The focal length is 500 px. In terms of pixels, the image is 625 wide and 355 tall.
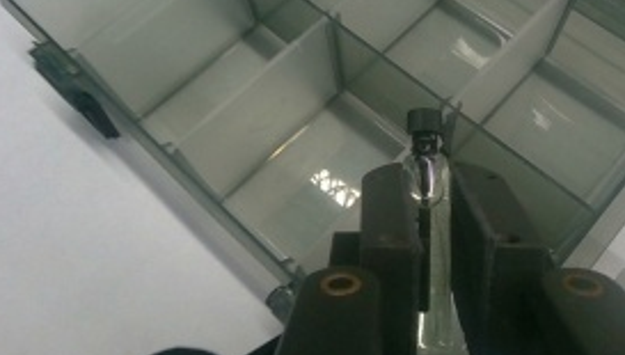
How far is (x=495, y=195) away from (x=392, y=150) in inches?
3.74

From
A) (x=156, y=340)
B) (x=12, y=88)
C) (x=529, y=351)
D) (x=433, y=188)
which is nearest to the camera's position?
(x=529, y=351)

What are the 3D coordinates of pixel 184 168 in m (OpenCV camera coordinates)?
(-0.034, -0.002, 0.141)

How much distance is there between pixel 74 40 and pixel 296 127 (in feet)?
0.296

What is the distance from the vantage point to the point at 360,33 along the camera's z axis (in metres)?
0.174

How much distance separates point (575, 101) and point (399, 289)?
0.140 metres

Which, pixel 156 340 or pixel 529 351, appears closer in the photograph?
pixel 529 351

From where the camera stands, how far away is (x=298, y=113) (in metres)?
0.178

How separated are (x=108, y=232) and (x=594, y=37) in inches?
7.69

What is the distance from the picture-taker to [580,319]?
0.058 m

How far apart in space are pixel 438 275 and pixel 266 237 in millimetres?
92

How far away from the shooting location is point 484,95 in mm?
153

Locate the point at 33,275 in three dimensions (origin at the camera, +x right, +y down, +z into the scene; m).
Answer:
(-0.093, 0.033, 0.181)

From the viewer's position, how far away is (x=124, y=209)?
0.609 feet

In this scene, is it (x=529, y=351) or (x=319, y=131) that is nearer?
(x=529, y=351)

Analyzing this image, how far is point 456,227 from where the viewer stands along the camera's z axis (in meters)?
0.087

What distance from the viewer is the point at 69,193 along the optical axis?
192mm

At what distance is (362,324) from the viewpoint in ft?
0.202

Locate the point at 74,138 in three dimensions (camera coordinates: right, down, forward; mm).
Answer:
(-88, -14, 201)

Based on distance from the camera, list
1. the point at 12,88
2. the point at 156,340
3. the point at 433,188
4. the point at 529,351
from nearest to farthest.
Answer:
the point at 529,351, the point at 433,188, the point at 156,340, the point at 12,88

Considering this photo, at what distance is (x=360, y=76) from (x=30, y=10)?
0.112 m

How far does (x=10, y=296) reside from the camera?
7.06 inches
